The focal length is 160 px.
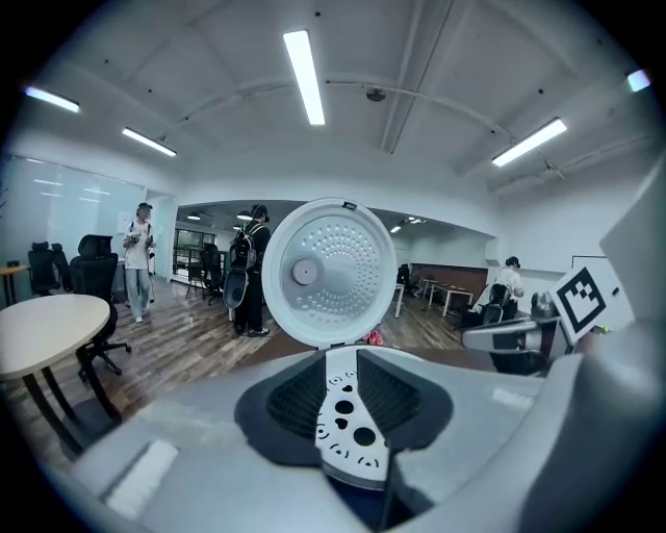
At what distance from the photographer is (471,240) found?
353.8 cm

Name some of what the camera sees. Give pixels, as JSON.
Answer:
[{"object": "tray", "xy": [348, 428]}]

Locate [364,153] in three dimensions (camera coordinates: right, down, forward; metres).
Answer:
(0.493, -2.296, 2.580)

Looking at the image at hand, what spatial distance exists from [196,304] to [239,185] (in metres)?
2.57

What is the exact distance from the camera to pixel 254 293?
1676 millimetres

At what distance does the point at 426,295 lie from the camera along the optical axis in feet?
17.42

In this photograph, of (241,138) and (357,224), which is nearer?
(357,224)

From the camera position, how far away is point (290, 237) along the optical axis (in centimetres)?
22.8

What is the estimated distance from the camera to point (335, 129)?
2357mm

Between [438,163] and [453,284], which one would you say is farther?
[453,284]

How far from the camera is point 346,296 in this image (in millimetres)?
288

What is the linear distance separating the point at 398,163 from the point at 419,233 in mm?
4250

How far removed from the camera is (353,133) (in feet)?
7.91

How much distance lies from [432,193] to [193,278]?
16.673 ft

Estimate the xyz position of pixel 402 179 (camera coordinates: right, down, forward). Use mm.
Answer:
(1198, -1768, 2611)

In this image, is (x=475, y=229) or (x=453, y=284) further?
(x=453, y=284)

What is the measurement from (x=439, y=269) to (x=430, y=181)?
3.52 m

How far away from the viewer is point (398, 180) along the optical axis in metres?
2.62
